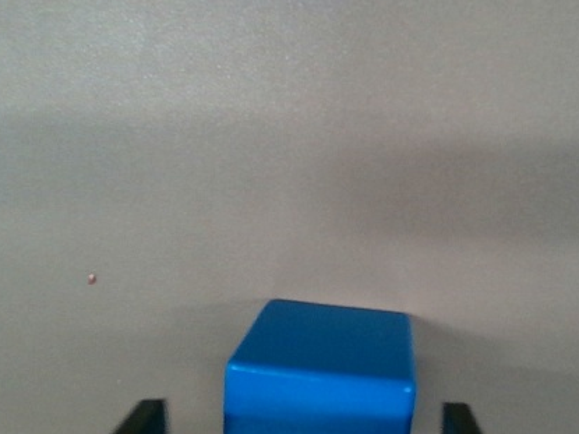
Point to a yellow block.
I'd need a view that shows the yellow block, and this one doesn't.
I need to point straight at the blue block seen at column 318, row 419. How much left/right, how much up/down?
right by 0.4 centimetres / up by 1.5 centimetres
